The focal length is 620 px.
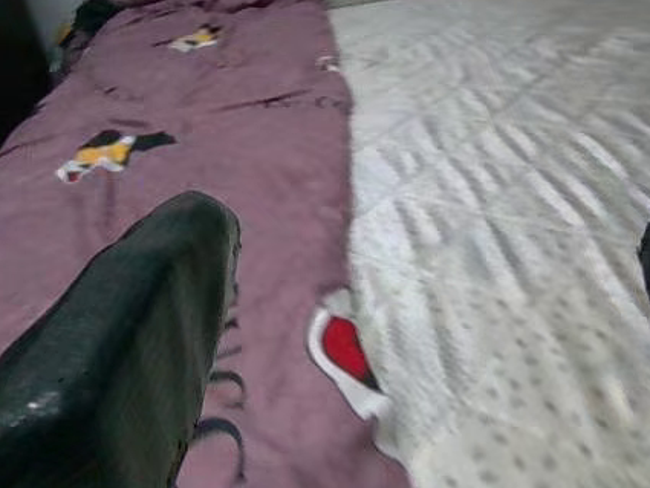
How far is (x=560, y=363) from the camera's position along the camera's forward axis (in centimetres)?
39.0

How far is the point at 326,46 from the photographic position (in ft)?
3.248

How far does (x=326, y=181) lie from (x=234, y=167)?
0.383ft

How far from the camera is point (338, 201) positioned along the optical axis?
56.3 centimetres

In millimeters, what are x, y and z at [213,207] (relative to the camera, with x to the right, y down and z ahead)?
(-17, -6, 99)

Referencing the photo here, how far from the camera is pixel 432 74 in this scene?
2.922 feet

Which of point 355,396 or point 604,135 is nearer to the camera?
point 355,396

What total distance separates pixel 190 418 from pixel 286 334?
0.317 metres

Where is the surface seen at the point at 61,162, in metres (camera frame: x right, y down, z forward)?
(-0.302, -0.095, 0.745)

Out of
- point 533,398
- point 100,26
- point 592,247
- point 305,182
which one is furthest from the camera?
point 100,26

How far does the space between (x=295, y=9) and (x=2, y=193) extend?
27.48 inches

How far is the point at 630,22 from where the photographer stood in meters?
0.959

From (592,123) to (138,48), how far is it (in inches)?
31.97

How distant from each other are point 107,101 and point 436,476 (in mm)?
754

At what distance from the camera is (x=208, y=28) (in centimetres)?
117.6

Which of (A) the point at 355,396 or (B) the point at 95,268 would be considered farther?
(A) the point at 355,396

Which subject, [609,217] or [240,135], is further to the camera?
[240,135]

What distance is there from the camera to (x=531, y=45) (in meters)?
0.932

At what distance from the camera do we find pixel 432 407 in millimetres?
381

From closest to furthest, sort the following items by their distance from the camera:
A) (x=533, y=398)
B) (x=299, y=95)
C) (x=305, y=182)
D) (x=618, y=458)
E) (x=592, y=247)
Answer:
(x=618, y=458) → (x=533, y=398) → (x=592, y=247) → (x=305, y=182) → (x=299, y=95)

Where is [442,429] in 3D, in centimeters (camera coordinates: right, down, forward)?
(7.1, 10.9, 36.5)

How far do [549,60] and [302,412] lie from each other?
0.713 meters

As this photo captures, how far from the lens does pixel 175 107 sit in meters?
0.843
